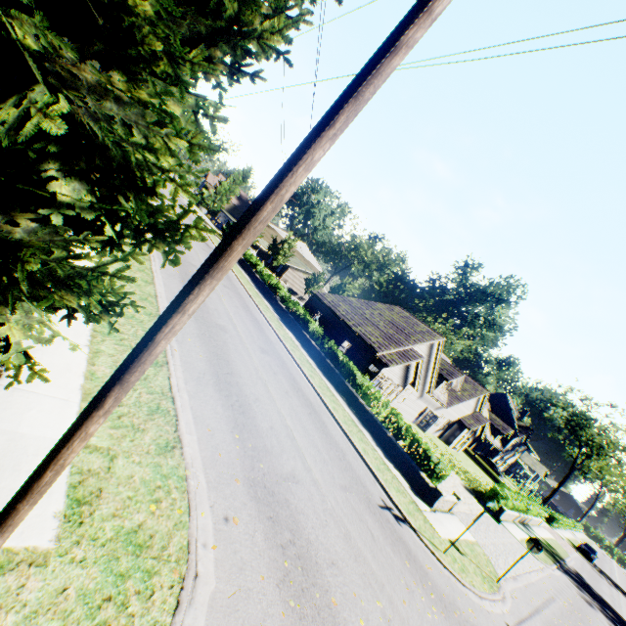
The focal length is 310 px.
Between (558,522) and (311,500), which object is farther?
(558,522)

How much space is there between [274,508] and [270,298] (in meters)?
23.7

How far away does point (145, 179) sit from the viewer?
10.3 feet

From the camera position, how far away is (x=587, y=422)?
53.6 meters

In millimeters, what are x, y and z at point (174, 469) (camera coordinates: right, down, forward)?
(-2515, 2835, 5688)

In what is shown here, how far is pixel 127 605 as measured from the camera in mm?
3611

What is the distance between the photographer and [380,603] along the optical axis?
6.75m

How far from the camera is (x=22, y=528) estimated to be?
352cm

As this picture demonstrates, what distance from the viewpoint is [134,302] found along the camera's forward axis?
14.9 ft

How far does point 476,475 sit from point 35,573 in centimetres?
3902

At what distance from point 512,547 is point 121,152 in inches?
1017

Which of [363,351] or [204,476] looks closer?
[204,476]

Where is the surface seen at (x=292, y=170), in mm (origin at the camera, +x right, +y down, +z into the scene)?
(-164, -1167, 2566)

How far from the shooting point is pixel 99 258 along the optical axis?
3338mm

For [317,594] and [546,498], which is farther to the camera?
[546,498]

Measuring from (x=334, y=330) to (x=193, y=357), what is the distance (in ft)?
58.5

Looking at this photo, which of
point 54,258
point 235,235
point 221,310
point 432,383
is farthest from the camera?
point 432,383

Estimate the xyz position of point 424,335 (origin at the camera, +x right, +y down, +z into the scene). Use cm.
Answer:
(918, 188, 2566)

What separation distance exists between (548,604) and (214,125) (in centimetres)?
2320

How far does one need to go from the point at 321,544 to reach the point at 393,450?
10.0m

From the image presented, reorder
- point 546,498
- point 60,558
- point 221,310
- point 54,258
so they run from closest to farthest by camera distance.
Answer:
point 54,258 < point 60,558 < point 221,310 < point 546,498

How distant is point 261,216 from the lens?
2.63 metres

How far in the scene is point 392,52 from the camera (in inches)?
97.8
